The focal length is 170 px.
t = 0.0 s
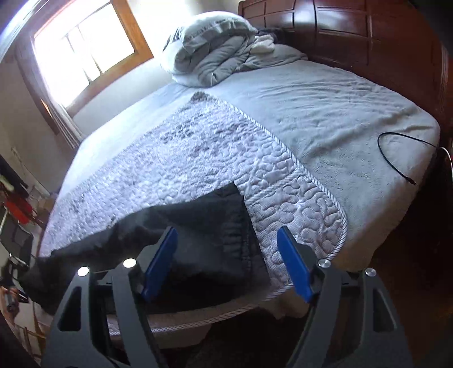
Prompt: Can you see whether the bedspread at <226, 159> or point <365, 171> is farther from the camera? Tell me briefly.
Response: It would be the bedspread at <226, 159>.

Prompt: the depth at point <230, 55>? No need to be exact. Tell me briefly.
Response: Estimated at 82 centimetres.

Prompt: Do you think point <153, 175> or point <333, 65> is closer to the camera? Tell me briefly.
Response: Point <153, 175> is nearer the lens.

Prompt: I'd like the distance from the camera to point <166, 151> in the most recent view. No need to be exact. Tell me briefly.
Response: It's 54 centimetres away.

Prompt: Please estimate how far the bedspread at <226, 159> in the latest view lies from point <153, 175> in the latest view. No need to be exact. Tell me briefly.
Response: It comes to 22 centimetres.

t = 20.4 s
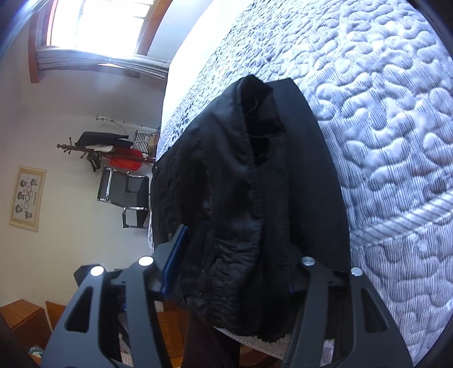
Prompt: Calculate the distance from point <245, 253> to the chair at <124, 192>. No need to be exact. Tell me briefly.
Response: 219 centimetres or so.

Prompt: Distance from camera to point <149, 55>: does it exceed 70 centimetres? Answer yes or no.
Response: Yes

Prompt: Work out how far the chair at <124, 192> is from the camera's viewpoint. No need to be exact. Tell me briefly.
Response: Roughly 187 centimetres from the viewpoint.

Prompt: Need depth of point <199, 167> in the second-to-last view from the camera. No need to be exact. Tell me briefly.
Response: Close to 41 centimetres.

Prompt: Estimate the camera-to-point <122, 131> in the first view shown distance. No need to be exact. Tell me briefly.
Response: About 97 centimetres.

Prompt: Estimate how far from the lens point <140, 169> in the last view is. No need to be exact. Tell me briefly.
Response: The depth is 232 centimetres.

